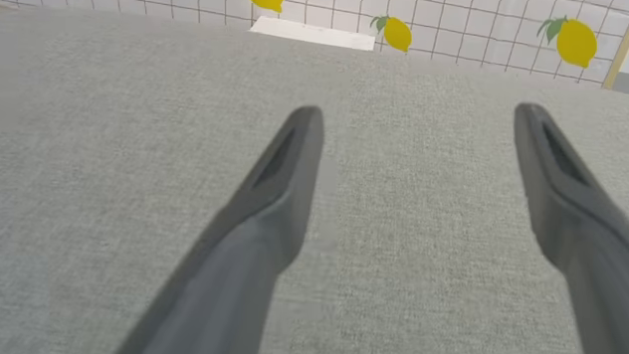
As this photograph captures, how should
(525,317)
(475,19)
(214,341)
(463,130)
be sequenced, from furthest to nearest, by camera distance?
(475,19)
(463,130)
(525,317)
(214,341)

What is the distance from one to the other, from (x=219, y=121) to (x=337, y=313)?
135 millimetres

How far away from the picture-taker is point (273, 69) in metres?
0.336

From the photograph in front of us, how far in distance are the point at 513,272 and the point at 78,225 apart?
18.8cm

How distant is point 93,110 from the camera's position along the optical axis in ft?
0.949

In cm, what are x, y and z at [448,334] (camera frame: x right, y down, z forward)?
(5.2, 6.0, 19.3)

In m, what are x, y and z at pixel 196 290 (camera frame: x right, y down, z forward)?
(-0.016, 0.015, 0.074)

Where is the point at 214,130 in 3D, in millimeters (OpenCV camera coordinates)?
(-54, -27, 279)

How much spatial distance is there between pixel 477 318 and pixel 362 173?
92 millimetres

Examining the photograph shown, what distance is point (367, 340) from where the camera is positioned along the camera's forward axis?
0.192 meters

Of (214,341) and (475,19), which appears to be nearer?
(214,341)

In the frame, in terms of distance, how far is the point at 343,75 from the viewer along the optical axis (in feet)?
1.104

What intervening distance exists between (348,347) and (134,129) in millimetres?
164

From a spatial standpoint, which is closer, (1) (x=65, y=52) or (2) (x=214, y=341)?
(2) (x=214, y=341)

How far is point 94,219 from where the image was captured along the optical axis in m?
0.231

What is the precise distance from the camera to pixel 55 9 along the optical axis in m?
0.419

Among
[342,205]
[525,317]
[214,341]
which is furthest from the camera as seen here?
[342,205]

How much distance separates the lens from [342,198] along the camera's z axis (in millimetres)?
243

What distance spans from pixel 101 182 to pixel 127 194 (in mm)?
16

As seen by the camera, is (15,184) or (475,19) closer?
(15,184)

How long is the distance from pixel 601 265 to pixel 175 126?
0.811 feet

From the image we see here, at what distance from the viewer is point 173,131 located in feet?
0.911

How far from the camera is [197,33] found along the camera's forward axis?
38.2 centimetres
